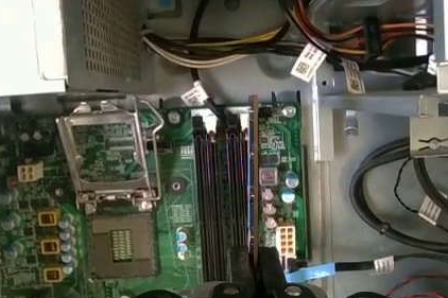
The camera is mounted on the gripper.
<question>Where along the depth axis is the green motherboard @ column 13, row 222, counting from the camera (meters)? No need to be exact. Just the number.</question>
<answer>0.27</answer>
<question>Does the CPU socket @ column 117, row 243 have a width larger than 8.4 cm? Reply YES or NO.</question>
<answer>NO</answer>
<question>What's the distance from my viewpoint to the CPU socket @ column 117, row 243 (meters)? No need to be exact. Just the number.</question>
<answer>0.27</answer>
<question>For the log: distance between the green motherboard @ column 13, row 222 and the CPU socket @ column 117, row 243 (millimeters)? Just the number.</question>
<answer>68</answer>
